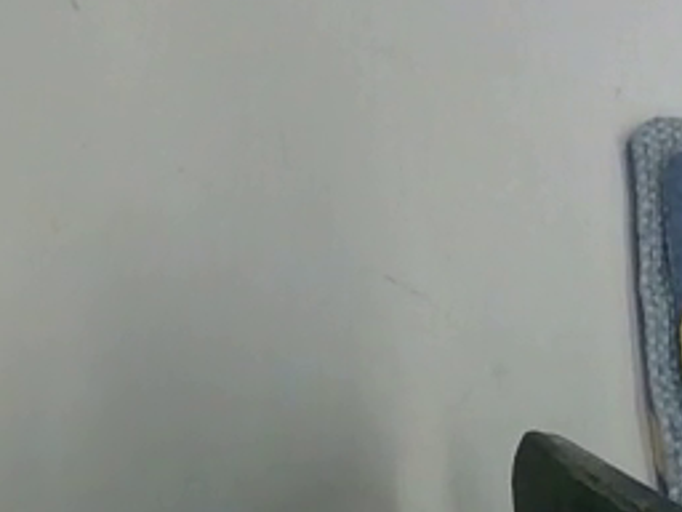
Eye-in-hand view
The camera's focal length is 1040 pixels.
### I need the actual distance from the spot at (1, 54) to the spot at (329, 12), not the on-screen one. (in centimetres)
7.1

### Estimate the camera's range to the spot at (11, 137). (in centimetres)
20.9

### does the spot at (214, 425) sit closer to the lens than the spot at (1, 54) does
yes

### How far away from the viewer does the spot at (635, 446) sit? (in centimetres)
19.2

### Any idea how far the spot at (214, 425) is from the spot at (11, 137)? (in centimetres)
7.5

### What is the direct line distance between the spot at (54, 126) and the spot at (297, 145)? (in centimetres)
5.0

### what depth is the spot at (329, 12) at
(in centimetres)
23.1

